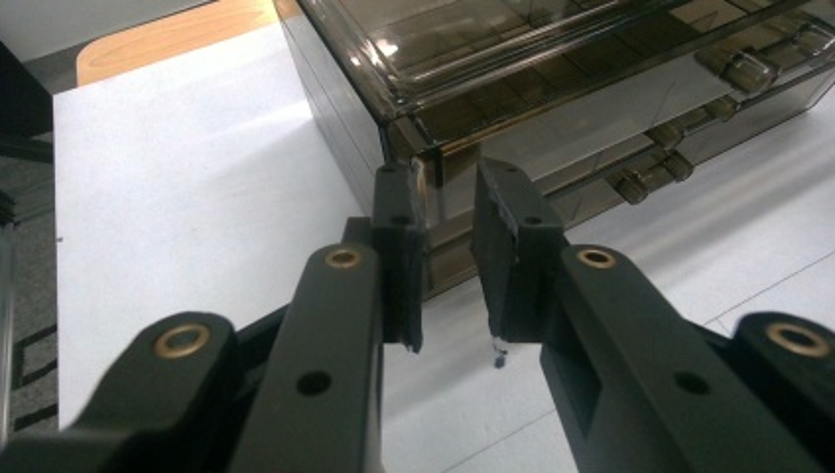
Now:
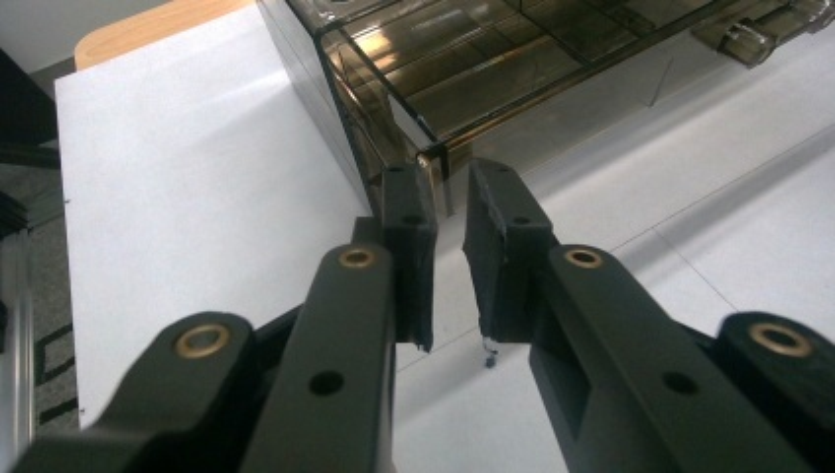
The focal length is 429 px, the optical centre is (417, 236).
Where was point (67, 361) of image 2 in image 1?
[48, 365]
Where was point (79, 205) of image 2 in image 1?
[74, 245]
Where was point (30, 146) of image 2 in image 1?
[21, 138]
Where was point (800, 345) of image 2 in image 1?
on the gripper
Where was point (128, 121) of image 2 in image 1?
[133, 148]
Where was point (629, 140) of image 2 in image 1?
[684, 211]
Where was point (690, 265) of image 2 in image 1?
hidden
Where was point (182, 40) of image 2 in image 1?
[195, 59]
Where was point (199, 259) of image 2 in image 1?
hidden
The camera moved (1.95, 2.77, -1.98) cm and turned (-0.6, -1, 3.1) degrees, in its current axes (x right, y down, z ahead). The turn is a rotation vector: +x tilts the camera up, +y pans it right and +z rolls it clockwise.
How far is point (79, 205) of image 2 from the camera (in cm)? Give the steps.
Match in image 1: (74, 245)
Lens distortion: small
With the camera's turn undone = (74, 245) rotated by (0.6, 1, -3.1) degrees = (87, 258)
Disparity in y = 258 − 205 = 53 px
Pixels from centre = 258 − 236 = 22 px
Depth = (focal length × move down − pixels from centre × move ahead) ÷ disparity = (429 × 2.77 − 22 × (-1.98)) ÷ 53 = (1188.33 − (-43.56)) ÷ 53 = 1231.89 ÷ 53 = 23.2 cm
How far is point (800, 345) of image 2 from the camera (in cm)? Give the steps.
Match in image 1: it moves with the camera, so can't triangulate
Depth by eye ≈ 6.1 cm
